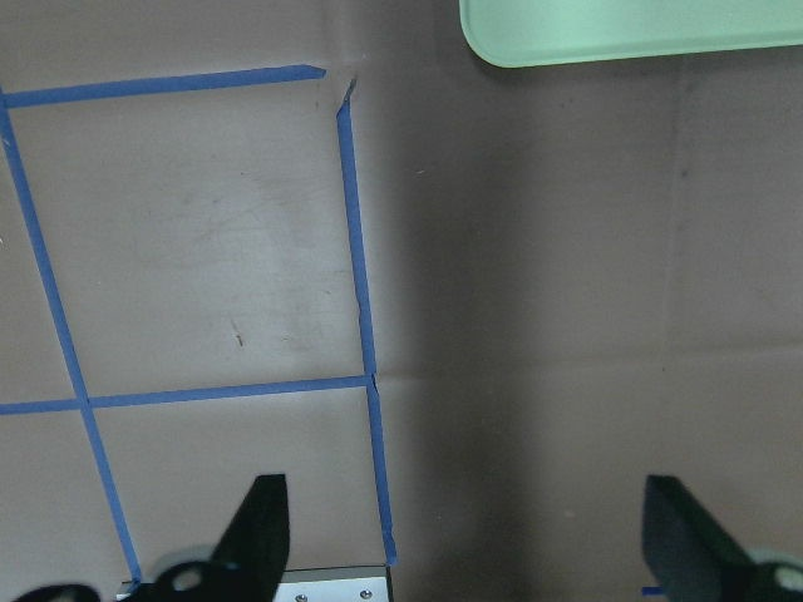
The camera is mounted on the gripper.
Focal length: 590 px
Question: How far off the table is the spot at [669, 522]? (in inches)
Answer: 13.3 inches

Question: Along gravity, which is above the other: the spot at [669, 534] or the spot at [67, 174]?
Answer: the spot at [669, 534]

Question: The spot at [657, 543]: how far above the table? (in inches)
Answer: 13.2 inches

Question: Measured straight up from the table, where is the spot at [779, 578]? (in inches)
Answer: 14.3 inches

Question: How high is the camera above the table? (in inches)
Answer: 17.1 inches

